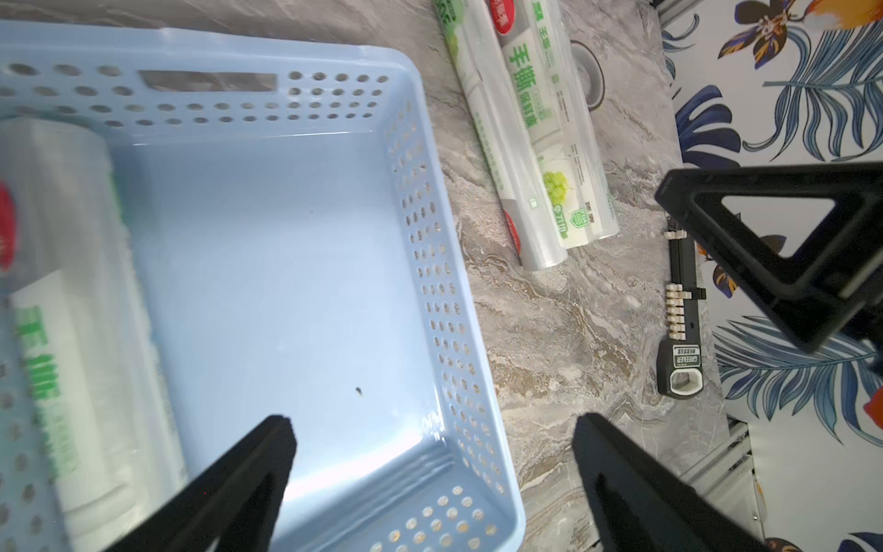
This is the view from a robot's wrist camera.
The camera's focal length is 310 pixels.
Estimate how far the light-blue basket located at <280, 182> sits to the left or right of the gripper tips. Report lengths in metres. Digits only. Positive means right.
-0.122

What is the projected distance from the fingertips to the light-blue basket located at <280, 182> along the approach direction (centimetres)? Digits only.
18.3

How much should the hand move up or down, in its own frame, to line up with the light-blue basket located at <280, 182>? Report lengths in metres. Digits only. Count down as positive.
-0.028

